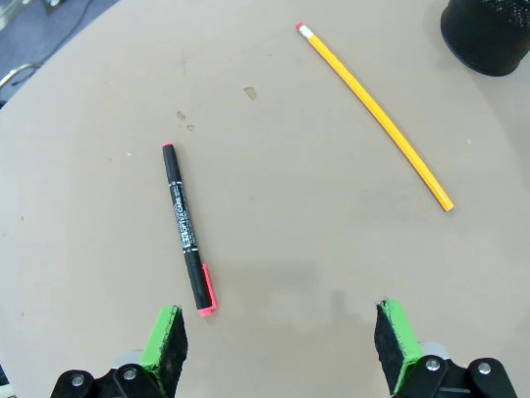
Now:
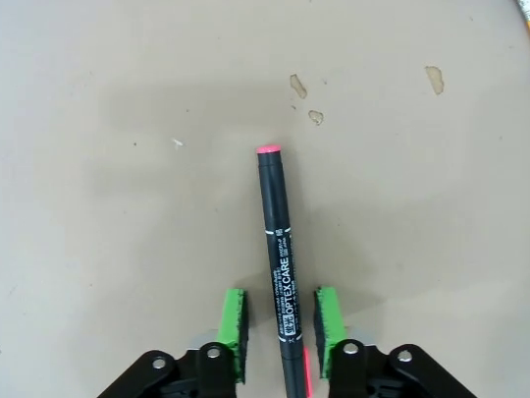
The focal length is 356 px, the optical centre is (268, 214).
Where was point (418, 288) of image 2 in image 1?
[269, 211]
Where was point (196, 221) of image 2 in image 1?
[139, 192]
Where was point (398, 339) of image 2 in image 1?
[267, 252]
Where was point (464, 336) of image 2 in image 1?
[323, 247]
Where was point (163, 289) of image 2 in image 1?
[123, 237]
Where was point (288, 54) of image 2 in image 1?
[176, 103]
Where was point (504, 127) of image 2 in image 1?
[303, 102]
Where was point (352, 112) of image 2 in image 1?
[208, 121]
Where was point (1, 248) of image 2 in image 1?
[37, 233]
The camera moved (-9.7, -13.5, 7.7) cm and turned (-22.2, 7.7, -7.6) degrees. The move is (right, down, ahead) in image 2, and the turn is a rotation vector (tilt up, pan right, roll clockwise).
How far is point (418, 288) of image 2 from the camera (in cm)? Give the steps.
Match in image 1: (269, 211)
Lens distortion: too large to triangulate
Depth by eye ≈ 15.6 cm
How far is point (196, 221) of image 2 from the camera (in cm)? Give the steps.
Match in image 1: (139, 192)
Lens distortion: too large to triangulate
Depth by eye ≈ 15.1 cm
